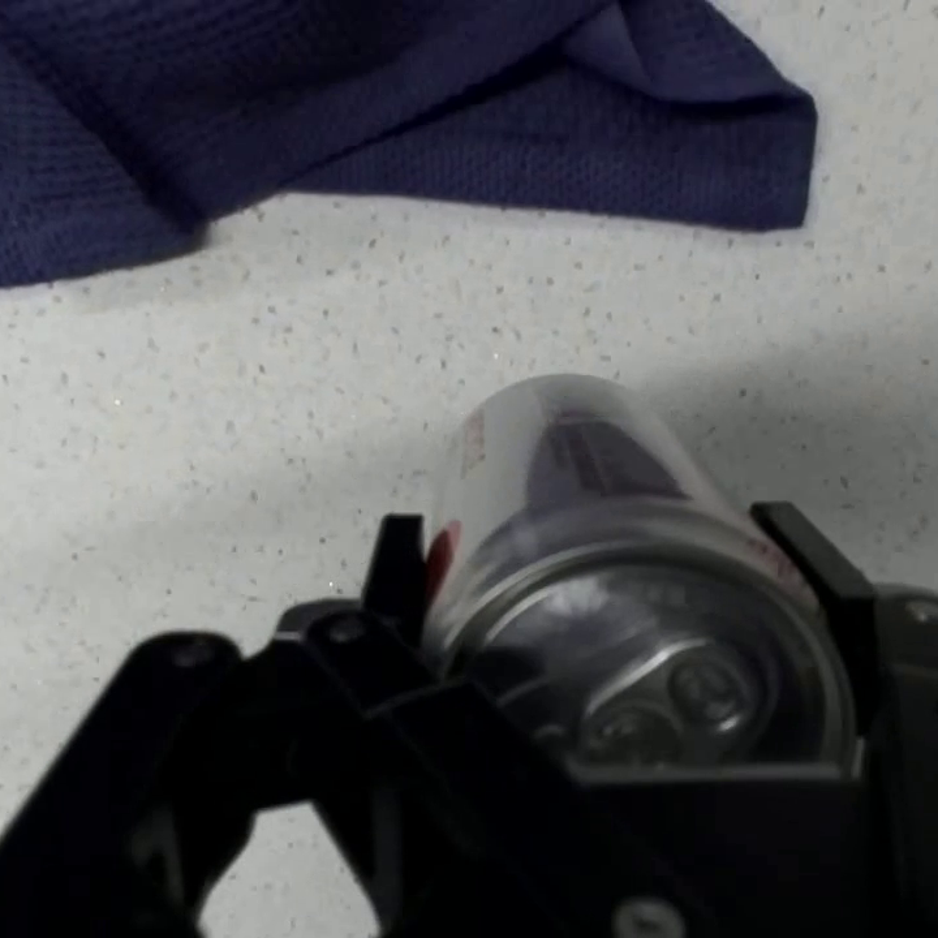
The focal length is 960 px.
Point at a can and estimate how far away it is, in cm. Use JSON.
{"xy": [625, 614], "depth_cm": 12.7}
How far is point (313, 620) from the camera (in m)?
0.128
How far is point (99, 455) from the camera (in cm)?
30.6
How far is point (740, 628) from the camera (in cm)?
12.7
